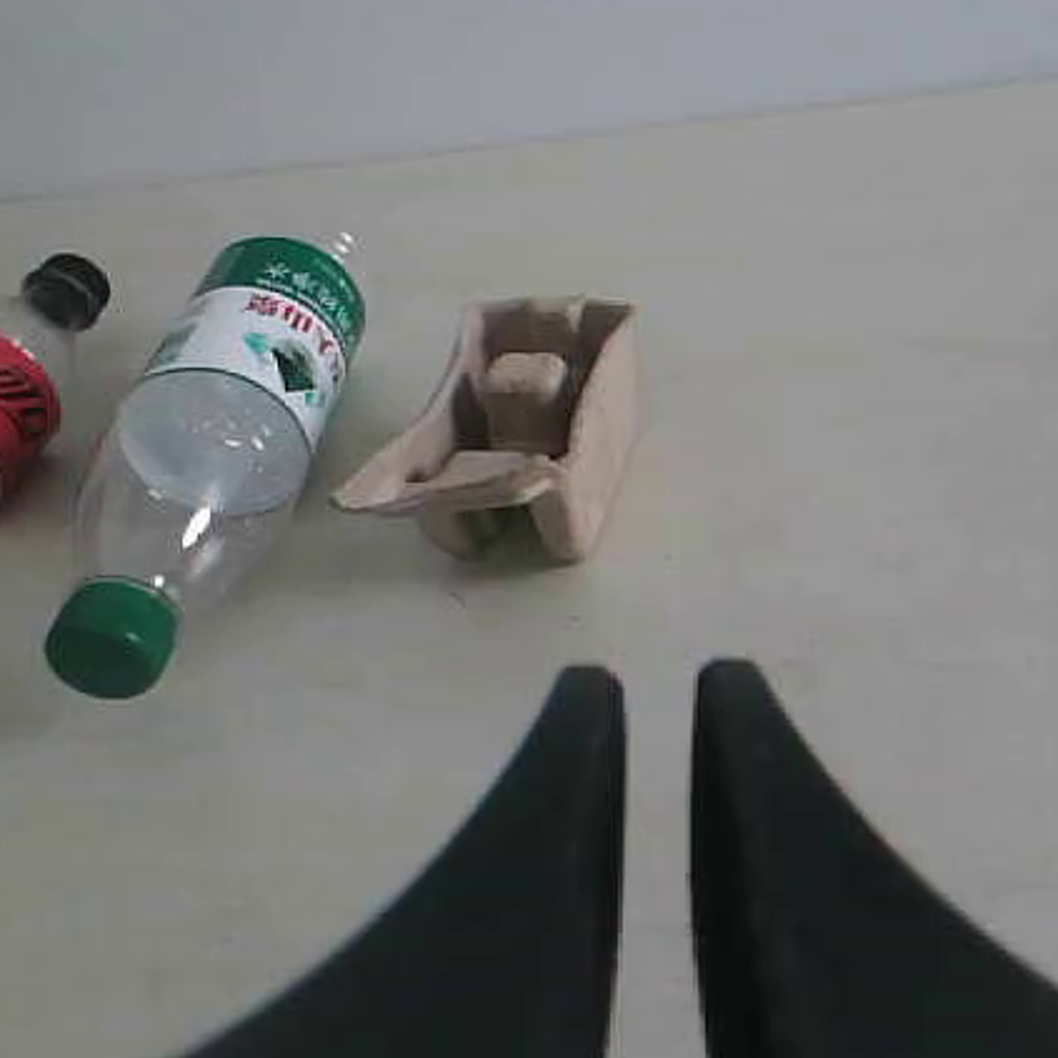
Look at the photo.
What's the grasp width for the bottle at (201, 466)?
6.2 cm
